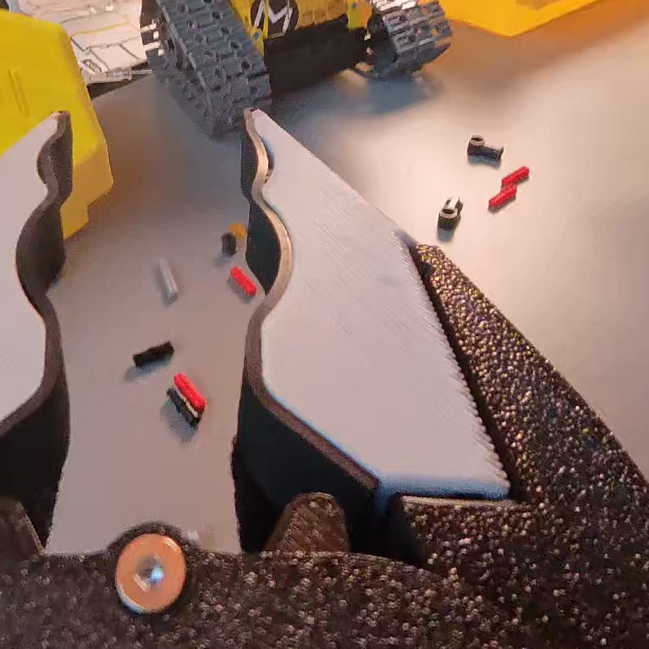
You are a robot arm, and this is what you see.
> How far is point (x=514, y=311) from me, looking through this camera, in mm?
259 mm
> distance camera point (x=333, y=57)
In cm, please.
35.5 cm
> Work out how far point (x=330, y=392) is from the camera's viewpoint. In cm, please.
7.9 cm
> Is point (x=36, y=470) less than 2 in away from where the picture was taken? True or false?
false
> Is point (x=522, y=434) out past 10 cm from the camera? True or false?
false
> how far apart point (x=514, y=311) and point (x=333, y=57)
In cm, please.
18.9 cm
